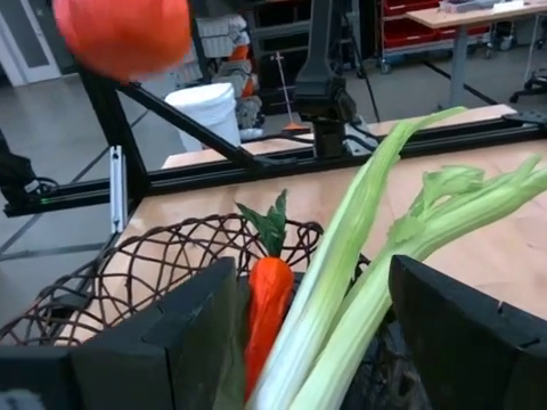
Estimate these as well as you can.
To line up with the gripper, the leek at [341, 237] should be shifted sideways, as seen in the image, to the left.
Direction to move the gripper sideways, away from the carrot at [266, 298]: right.
